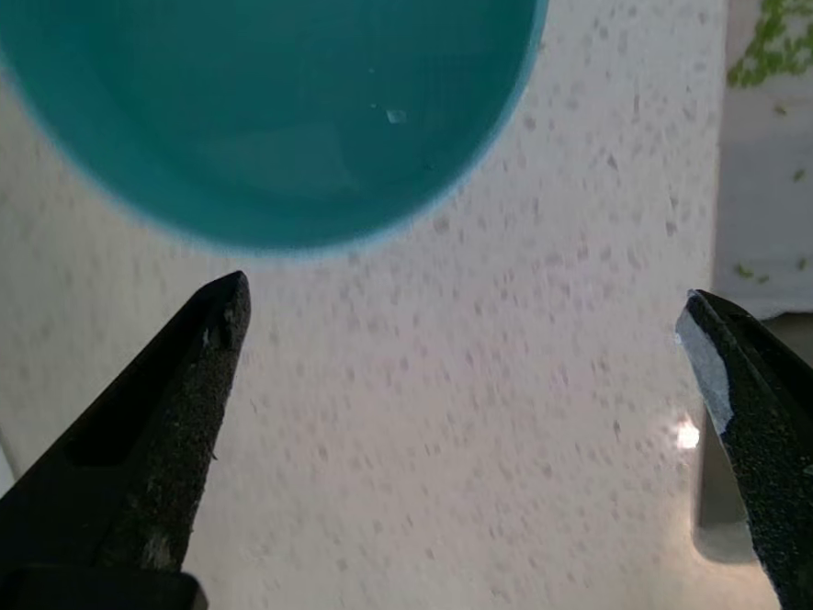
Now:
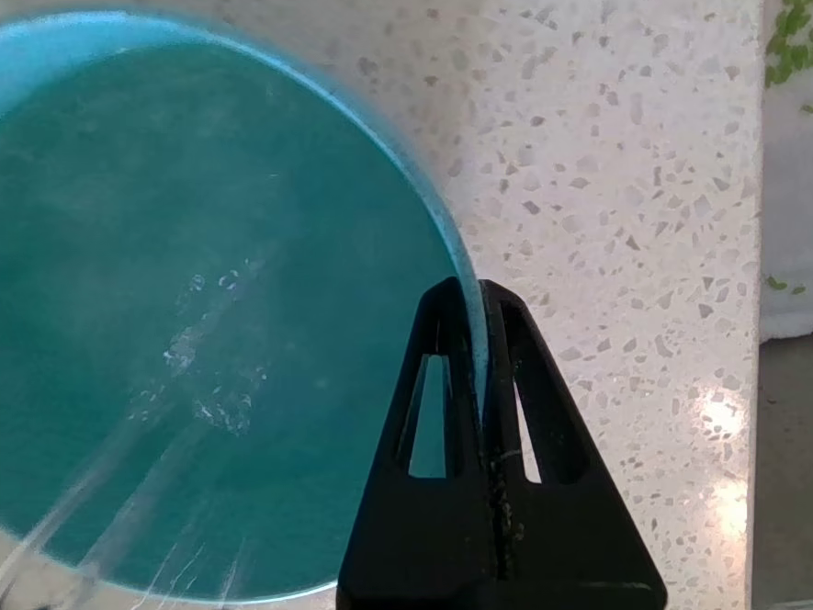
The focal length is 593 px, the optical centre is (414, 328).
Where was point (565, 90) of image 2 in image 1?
[560, 24]
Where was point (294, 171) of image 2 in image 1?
[330, 72]
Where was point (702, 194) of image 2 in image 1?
[668, 122]
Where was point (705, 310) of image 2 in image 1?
[666, 228]
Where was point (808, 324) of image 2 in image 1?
[770, 309]
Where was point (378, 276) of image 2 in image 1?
[393, 169]
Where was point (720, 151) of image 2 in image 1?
[684, 85]
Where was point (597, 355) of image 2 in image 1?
[573, 264]
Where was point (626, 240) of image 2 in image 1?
[603, 160]
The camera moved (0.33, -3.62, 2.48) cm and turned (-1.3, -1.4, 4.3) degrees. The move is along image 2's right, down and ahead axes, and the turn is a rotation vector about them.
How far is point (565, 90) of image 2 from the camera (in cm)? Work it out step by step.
In image 1: (560, 24)
Lens distortion: small
With the camera's turn undone = (560, 24) rotated by (1.3, 1.4, -4.3) degrees = (553, -6)
Parallax in y = -6 - 90 = -96 px
Pixels from centre = -6 - 328 = -334 px
Depth = (focal length × move down - pixels from centre × move ahead) / parallax = (593 × (-3.62) - (-334) × 2.48) / (-96) = (-2146.66 - (-828.32)) / (-96) = -1318.34 / (-96) = 13.7 cm
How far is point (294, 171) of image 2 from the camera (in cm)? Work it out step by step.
In image 1: (330, 72)
Lens distortion: small
With the camera's turn undone = (330, 72) rotated by (1.3, 1.4, -4.3) degrees = (324, 63)
Parallax in y = 63 - 171 = -108 px
Pixels from centre = 63 - 328 = -265 px
Depth = (focal length × move down - pixels from centre × move ahead) / parallax = (593 × (-3.62) - (-265) × 2.48) / (-108) = (-2146.66 - (-657.2)) / (-108) = -1489.46 / (-108) = 13.8 cm
